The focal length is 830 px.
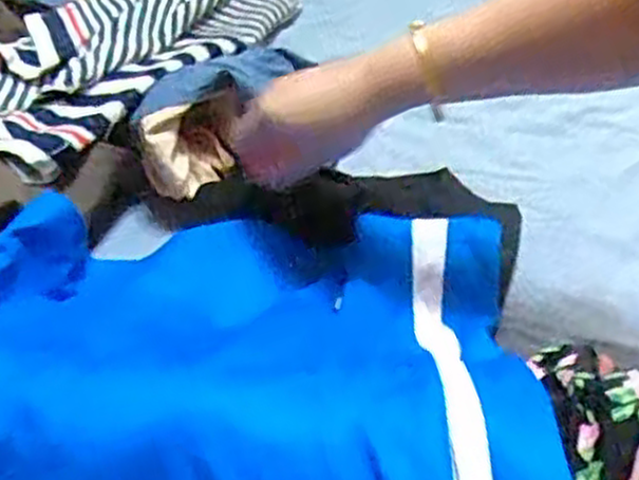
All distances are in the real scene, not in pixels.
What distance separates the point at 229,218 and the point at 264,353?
20.4 centimetres

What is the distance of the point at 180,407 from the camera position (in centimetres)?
46.7

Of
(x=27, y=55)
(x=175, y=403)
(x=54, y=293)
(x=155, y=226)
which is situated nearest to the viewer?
(x=175, y=403)

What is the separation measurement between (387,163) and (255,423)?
1.219ft

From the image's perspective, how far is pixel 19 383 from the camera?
19.78 inches

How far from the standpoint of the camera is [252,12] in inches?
35.32

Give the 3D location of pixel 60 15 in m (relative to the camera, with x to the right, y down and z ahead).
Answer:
(-0.259, -0.224, 0.824)

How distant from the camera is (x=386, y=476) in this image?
1.465 feet

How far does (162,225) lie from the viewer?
71.1 centimetres

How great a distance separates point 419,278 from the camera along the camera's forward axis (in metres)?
0.647

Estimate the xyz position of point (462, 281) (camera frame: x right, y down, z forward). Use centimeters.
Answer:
(10.9, 3.2, 63.9)

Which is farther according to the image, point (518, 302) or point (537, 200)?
point (537, 200)

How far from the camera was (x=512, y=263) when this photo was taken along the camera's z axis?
687 mm

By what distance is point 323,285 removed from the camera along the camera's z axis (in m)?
0.626

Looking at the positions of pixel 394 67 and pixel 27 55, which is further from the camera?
pixel 27 55

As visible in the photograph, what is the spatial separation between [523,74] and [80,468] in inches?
13.97

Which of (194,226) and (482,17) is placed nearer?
(482,17)

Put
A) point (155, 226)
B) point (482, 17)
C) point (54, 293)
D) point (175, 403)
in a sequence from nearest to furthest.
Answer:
1. point (175, 403)
2. point (482, 17)
3. point (54, 293)
4. point (155, 226)

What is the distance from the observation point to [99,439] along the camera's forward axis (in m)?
0.464

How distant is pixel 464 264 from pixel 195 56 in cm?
32.6

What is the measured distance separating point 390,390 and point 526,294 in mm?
230

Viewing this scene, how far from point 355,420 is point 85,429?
149mm

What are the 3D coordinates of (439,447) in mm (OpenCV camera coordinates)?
(65, 111, 455)
